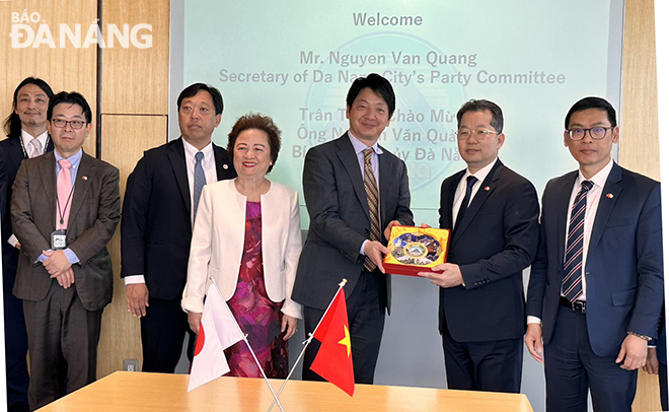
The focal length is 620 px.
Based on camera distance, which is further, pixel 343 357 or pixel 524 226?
pixel 524 226

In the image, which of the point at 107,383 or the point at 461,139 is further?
the point at 461,139

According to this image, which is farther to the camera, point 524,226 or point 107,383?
point 524,226

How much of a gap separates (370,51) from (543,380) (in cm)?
241

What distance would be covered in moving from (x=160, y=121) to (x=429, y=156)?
1.84 metres

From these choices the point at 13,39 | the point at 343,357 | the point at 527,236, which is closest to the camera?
the point at 343,357

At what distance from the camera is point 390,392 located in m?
2.16

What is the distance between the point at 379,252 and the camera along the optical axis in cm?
313

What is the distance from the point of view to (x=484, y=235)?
3039mm

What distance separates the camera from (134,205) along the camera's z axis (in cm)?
362

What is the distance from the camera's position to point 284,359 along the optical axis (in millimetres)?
3326

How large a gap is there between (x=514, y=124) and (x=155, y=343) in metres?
2.61

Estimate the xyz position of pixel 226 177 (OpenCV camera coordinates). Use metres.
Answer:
(-0.65, -0.17, 3.74)

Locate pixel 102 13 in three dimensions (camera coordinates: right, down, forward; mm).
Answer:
(-1606, -1332, 4332)

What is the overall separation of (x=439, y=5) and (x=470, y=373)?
2.35 meters

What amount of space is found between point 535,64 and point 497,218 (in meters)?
1.46

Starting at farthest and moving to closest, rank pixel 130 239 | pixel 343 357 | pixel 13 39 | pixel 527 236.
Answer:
1. pixel 13 39
2. pixel 130 239
3. pixel 527 236
4. pixel 343 357

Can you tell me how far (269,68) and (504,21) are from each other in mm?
1569

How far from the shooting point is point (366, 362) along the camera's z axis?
341 cm

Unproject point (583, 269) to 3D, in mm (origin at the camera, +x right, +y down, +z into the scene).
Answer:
(1099, 280, 2760)

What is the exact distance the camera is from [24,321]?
396 centimetres

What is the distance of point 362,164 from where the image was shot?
3408 mm

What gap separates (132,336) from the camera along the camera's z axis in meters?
4.39
